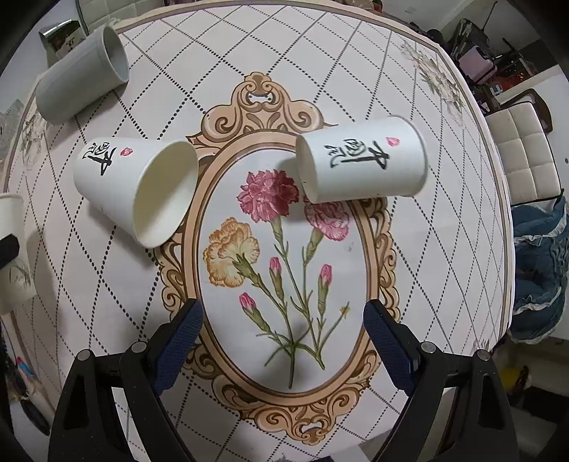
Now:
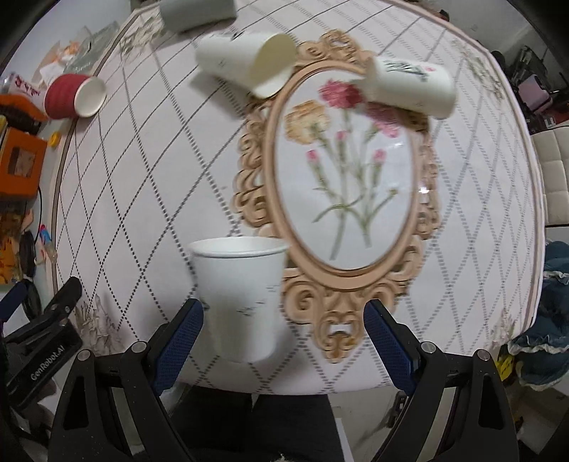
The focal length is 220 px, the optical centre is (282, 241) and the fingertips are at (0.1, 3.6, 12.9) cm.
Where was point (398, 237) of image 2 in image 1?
[355, 348]
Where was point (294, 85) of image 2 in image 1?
[205, 196]
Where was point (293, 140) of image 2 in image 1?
[220, 284]
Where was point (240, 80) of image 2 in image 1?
[126, 228]
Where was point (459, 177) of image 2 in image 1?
[423, 250]
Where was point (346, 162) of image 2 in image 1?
[285, 297]
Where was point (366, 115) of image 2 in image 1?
[304, 220]
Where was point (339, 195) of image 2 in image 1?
[284, 336]
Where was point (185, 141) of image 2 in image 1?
[109, 296]
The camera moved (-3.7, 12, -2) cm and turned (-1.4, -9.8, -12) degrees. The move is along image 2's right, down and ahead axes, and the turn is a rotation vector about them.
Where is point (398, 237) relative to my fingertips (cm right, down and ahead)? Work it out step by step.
In image 1: (355, 348)
Lens distortion: too large to triangulate
Depth by eye ~ 19.7 cm
Right of the camera ~ 11.4 cm
Down from the camera ~ -0.4 cm
Offset = (right, down, depth) - fingertips = (11.4, -0.4, 19.7) - (0.1, 3.6, 12.9) = (11.3, -4.0, 6.8) cm
Between the fingers? no
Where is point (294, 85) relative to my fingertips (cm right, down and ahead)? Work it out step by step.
In image 1: (205, 196)
Lens distortion: too large to triangulate
Depth by eye ~ 19.5 cm
Right of the camera ~ 1.3 cm
Down from the camera ~ -17.1 cm
Offset = (right, down, depth) - fingertips = (1.3, -17.1, 19.5) - (0.1, 3.6, 12.9) = (1.2, -20.7, 6.6) cm
Between the fingers? no
